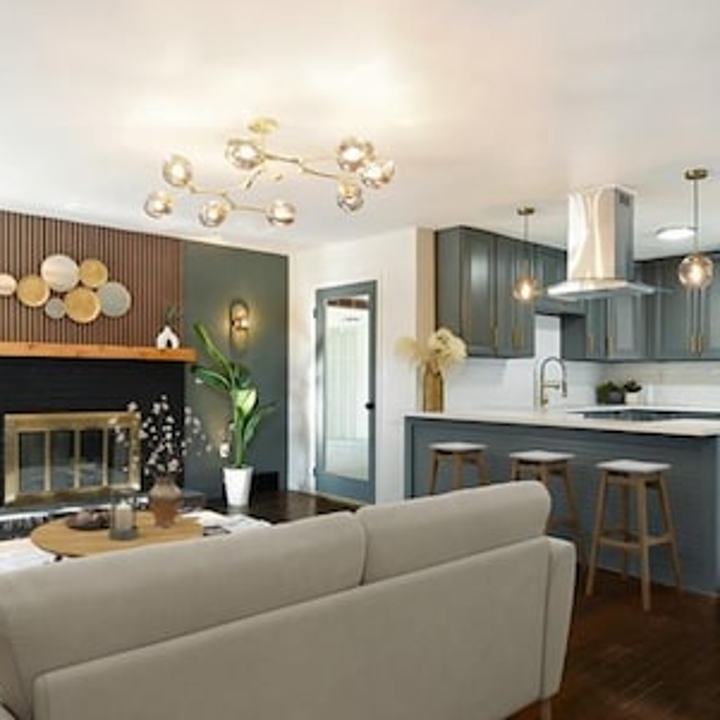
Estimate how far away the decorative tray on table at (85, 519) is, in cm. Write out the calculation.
Opposite edges: (66, 520), (110, 520)
Real span: about 22.3 cm
Span in pixels = 110 - 66 = 44 px
Focal length: about 720 px
Depth = focal length * real span / span in pixels = 720 * 22.3 / 44 = 364.9 cm
